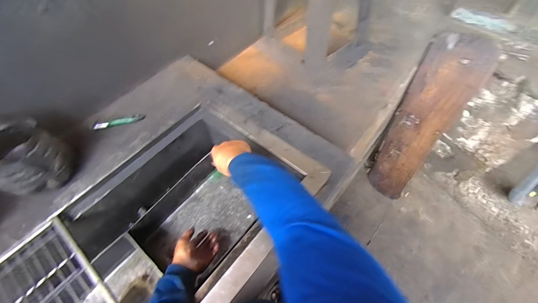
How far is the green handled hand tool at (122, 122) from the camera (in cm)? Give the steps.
Edges: (92, 127), (145, 116)
Real size across the view ≈ 17.3 cm
Size in pixels = √((145 - 92)² + (127 - 116)²) = 54 px
Focal length ≈ 240 px
Depth = focal length × real size / size in pixels = 240 × 17.3 / 54 = 76.9 cm
